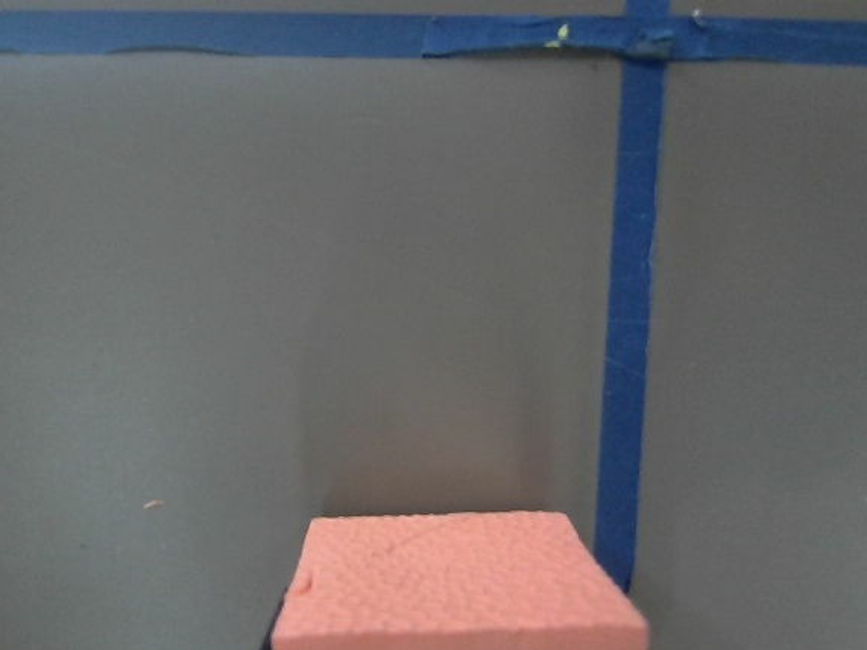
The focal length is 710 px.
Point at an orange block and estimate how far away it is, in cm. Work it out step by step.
Pixel: (450, 621)
Opposite edges: (278, 620), (643, 620)
Apparent span = 643 - 278 = 365 px
Physical span ≈ 5.8 cm
Distance from the camera = focal length · physical span / apparent span = 710 · 5.8 / 365 = 11.3 cm
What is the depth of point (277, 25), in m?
0.161
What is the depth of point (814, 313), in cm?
16.5
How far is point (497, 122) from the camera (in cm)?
16.2
